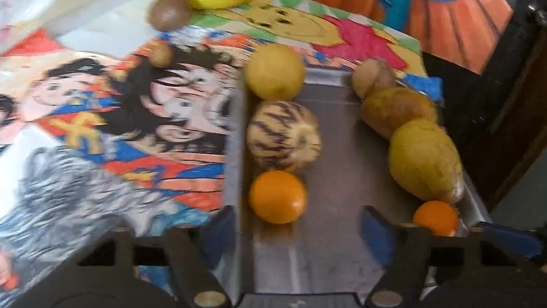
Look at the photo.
Would the orange at column 278, row 196 have a bigger row number than the brown kiwi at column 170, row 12 in an image array where row 0 is the top? Yes.
To bring the camera into contact with one of the brown kiwi or the orange at column 278, row 196, which needs more travel? The brown kiwi.
If this image had been mistakenly mirrored left-to-right, on which side of the orange at column 278, row 196 would the brown kiwi appear, right or left? Right.
Should the camera pan right to bring the brown kiwi to the centre of the shot? No.
If the image is revealed gradually from the bottom up, which of the orange at column 278, row 196 or the brown kiwi appears last? The brown kiwi.
